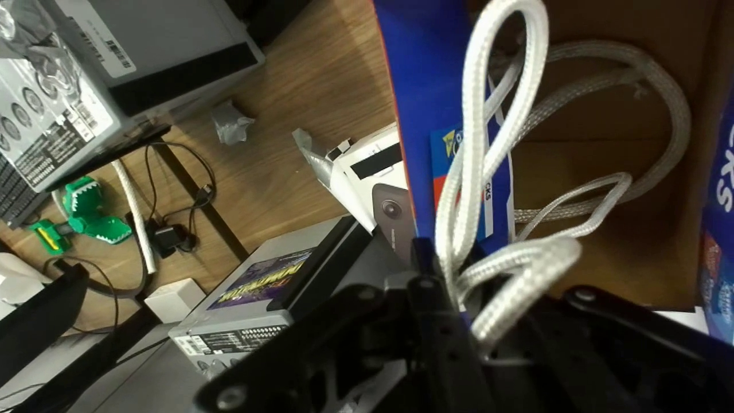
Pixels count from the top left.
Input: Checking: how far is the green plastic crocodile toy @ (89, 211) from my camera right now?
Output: 32.8 inches
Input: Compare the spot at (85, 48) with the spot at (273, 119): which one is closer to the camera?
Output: The spot at (85, 48)
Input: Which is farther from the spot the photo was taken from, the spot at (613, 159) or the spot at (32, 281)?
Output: The spot at (32, 281)
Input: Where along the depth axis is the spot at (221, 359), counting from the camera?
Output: 20.0 inches
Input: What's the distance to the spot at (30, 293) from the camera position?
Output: 46.0 inches
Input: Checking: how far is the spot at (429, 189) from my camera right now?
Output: 9.4 inches
